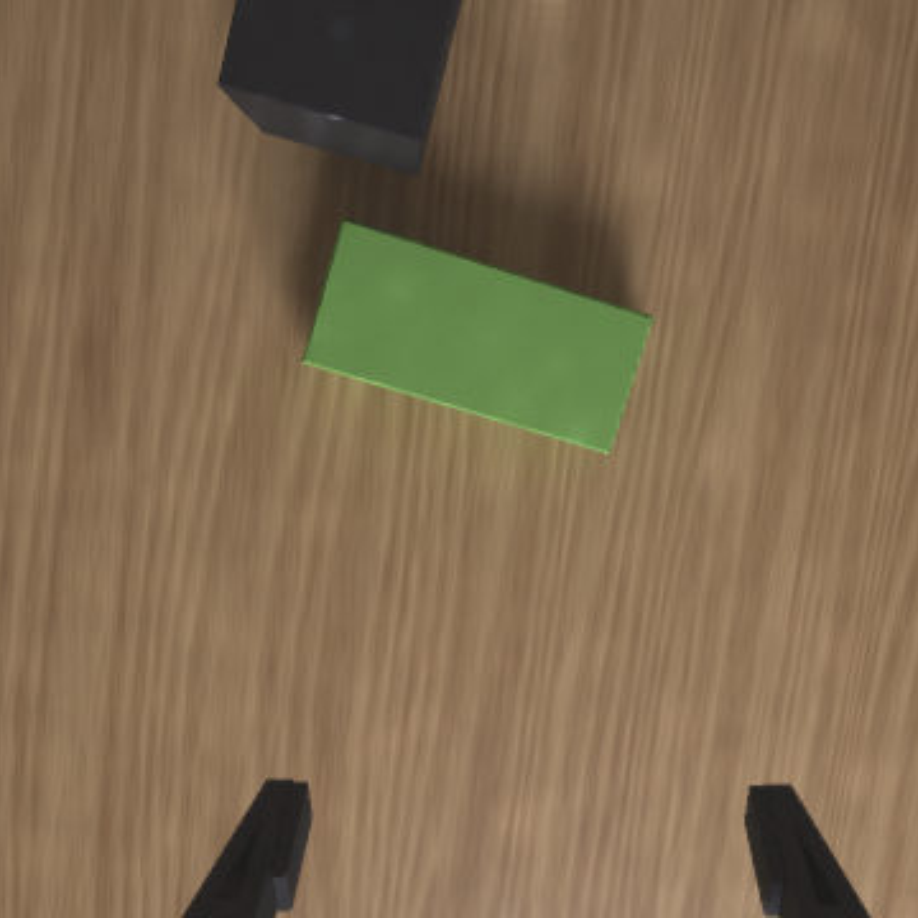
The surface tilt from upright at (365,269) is 90°.
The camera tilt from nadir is 9°.
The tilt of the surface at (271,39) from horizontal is 0°.
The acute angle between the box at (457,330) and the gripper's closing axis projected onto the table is 17°.
